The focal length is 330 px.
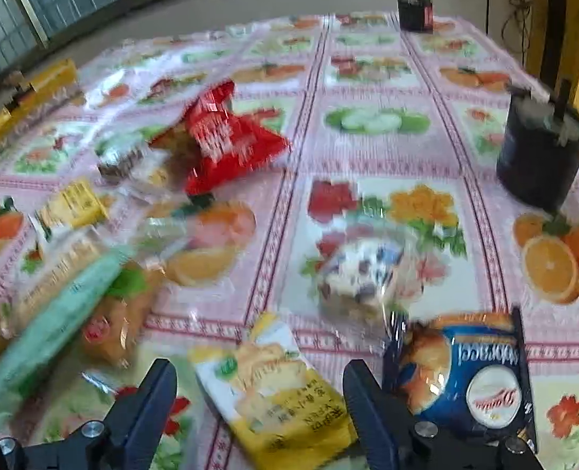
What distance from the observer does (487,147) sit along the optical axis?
209 mm

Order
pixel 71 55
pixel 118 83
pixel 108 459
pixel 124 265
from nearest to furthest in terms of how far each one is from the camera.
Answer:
pixel 108 459, pixel 124 265, pixel 118 83, pixel 71 55

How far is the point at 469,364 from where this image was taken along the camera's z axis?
10.0cm

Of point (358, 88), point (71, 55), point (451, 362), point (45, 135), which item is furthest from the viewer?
point (71, 55)

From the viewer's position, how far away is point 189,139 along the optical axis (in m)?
0.20

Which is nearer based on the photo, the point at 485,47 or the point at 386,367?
the point at 386,367

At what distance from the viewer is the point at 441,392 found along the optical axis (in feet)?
0.32

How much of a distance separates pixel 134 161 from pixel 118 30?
51.29 inches

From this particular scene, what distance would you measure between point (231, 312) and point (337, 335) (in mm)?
52

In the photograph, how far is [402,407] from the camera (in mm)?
79

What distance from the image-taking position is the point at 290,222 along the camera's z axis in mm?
185

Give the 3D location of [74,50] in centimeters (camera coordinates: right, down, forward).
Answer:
(-95.4, -91.7, 110.1)

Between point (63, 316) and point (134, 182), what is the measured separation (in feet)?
0.37

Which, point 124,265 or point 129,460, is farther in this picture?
point 124,265

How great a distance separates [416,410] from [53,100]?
0.53m

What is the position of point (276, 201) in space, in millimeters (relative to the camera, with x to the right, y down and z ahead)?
(-8, -20, 198)

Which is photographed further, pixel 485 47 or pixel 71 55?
pixel 71 55

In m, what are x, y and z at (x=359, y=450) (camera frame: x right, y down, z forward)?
(0.029, 0.080, 0.103)

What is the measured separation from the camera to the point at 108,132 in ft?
1.04

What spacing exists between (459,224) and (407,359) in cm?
9.1

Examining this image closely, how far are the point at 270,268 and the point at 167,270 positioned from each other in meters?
0.06

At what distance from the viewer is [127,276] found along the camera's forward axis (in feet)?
0.50

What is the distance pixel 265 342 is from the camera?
0.409 feet
